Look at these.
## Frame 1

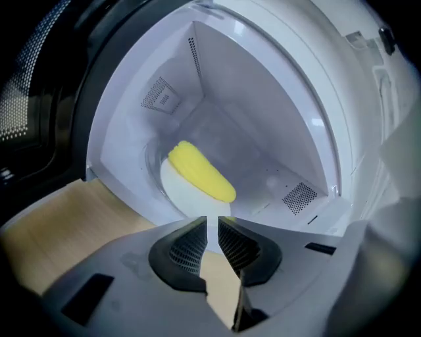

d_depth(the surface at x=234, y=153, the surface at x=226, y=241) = 24.1 centimeters
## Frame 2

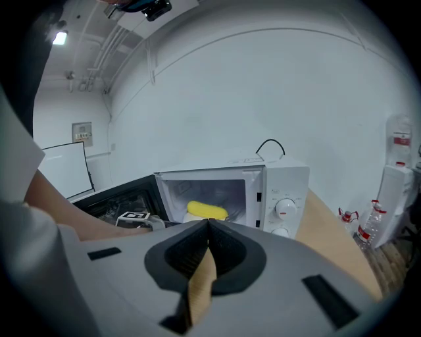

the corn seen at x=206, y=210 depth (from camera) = 32.1 centimeters
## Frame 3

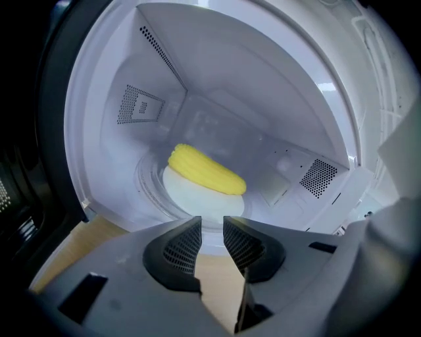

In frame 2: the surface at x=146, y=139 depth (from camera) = 106.1 centimeters
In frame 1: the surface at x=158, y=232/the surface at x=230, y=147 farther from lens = The surface at x=230, y=147
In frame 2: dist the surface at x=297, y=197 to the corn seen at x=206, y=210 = 26.6 centimeters
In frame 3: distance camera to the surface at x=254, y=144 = 30.3 centimeters
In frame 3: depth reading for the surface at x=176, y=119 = 24.8 centimeters
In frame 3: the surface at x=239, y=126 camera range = 28.6 centimeters
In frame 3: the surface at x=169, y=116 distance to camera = 21.5 centimeters
